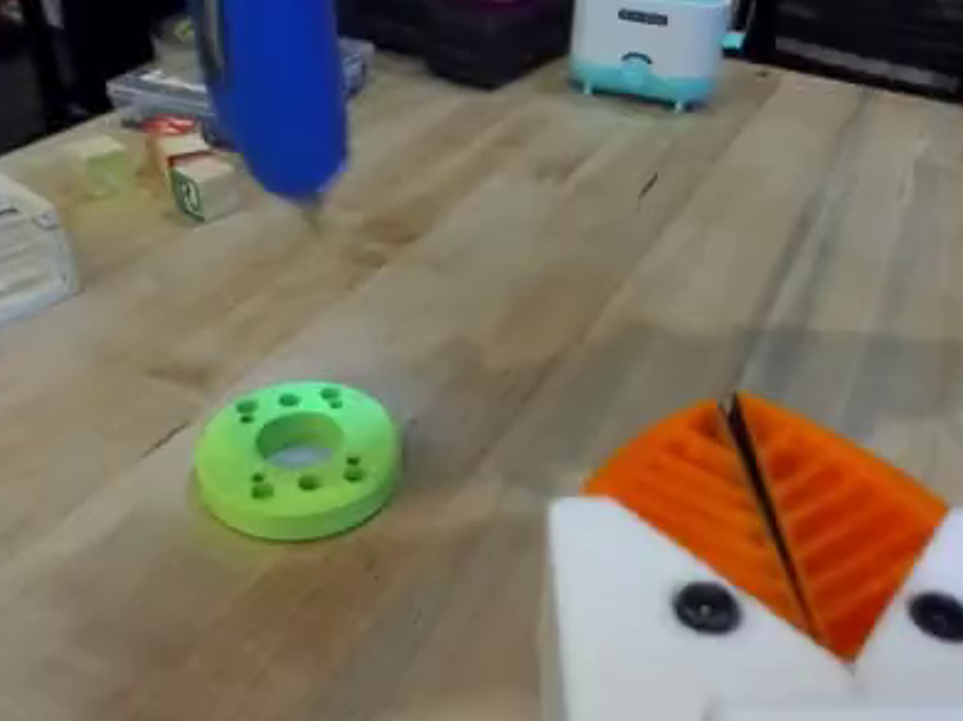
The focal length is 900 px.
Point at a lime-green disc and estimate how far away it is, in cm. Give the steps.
Location: (299, 449)
Endpoints: (195, 461), (400, 461)
Span in pixels = 400 − 195 = 205 px
Actual span ≈ 8.6 cm
Depth = focal length × actual span / span in pixels = 900 × 8.6 / 205 = 37.8 cm
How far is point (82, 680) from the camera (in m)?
0.316
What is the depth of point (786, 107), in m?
0.826
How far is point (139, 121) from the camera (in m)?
0.690
